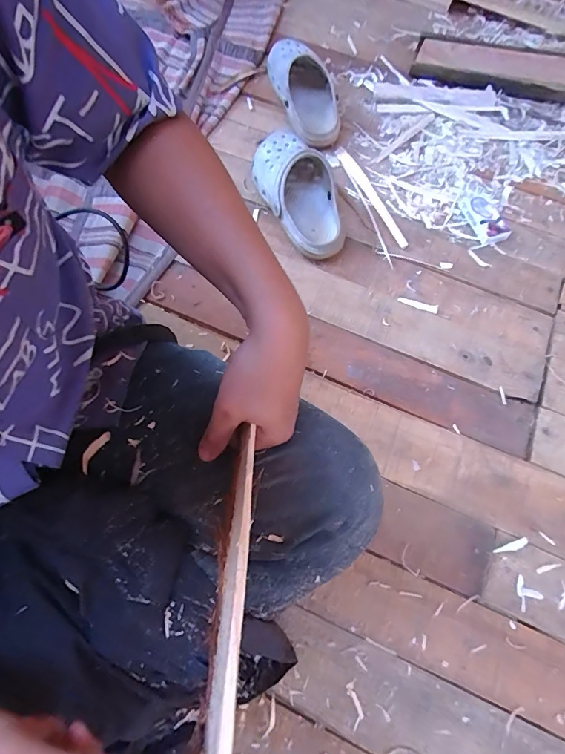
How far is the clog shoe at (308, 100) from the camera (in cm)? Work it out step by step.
Edge pixels: (281, 39), (332, 145)
True span across the view ~ 23.4 cm
Span in pixels = sqrt((332 - 281)**2 + (145 - 39)**2) = 118 px
Focal length ~ 420 px
Distance = focal length * true span / span in pixels = 420 * 23.4 / 118 = 83.3 cm
